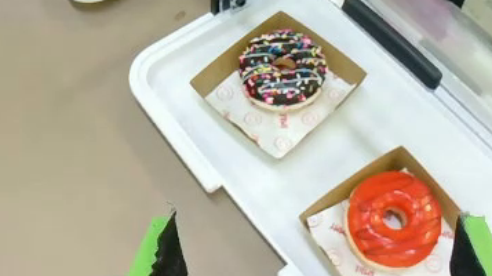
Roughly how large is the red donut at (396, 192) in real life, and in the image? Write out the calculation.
True span ≈ 9.0 cm
Opposite edges: (394, 171), (394, 267)
Span in pixels = 267 - 171 = 96 px
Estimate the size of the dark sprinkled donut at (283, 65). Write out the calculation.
True span ≈ 9.1 cm
Opposite edges: (240, 69), (327, 69)
Span in pixels = 327 - 240 = 87 px
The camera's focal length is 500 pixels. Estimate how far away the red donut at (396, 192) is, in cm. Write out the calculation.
Distance from the camera = focal length · true span / span in pixels = 500 · 9.0 / 96 = 46.9 cm
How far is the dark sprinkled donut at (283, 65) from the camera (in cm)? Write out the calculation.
Distance from the camera = focal length · true span / span in pixels = 500 · 9.1 / 87 = 52.3 cm
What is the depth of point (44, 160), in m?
0.48
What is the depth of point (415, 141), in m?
0.53
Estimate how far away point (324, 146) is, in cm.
51.2
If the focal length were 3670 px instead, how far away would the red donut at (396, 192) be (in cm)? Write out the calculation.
Distance from the camera = focal length · true span / span in pixels = 3670 · 9.0 / 96 = 344.1 cm
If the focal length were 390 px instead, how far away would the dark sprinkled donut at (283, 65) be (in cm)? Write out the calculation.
Distance from the camera = focal length · true span / span in pixels = 390 · 9.1 / 87 = 40.8 cm
